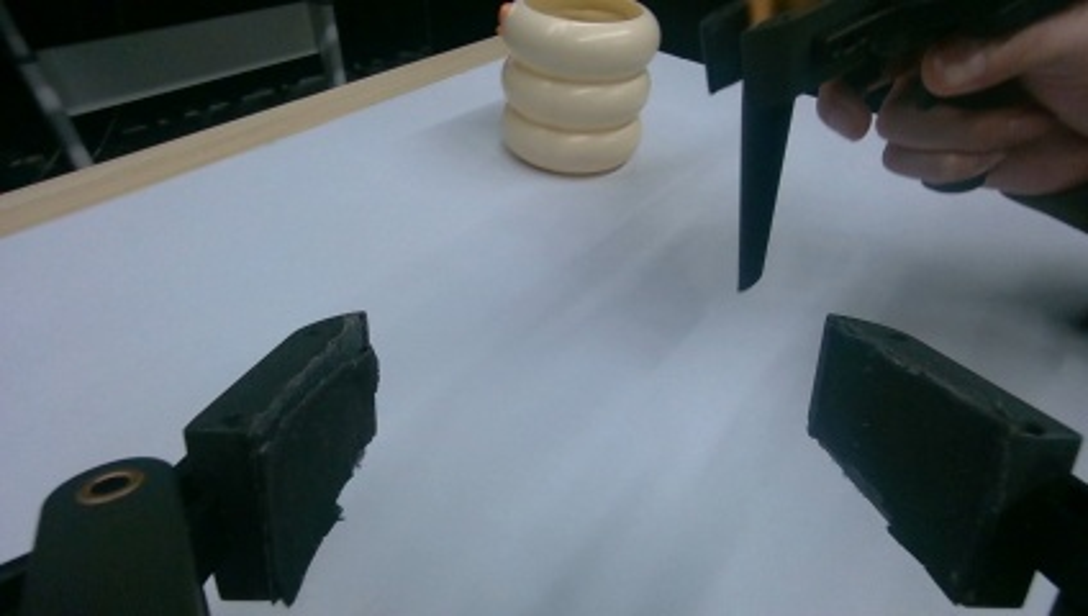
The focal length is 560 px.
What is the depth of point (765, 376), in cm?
26.8
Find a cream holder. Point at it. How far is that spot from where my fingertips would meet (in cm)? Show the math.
Where the fingertips would meet: pixel (591, 345), depth ≈ 11.4 cm
Cream holder: pixel (583, 44), depth ≈ 32.8 cm
Forward = object depth - fingertip depth = 32.8 - 11.4 = 21.4 cm
Right of the fingertips ≈ 1.4 cm
Down from the fingertips ≈ -16.3 cm
Distance = √(forward² + right² + down²) = √(21.4² + 1.4² + (-16.3)²) = 26.9 cm
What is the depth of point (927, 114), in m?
0.21
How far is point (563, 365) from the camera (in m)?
0.26
